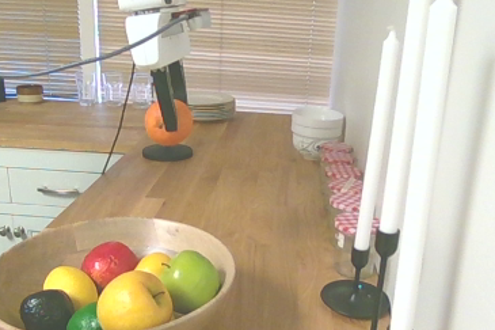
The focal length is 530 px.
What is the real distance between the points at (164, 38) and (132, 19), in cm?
5.8
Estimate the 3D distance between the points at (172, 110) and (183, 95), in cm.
6.8
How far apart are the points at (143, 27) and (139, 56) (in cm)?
3.8
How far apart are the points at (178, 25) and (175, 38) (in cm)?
4.4
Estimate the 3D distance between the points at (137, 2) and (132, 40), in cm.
5.1
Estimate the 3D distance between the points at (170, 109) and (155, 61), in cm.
9.5
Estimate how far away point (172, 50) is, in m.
0.797
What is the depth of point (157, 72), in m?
0.781
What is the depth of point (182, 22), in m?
0.873
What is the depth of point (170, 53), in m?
0.781
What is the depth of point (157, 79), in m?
0.787
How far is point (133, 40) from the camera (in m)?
0.723
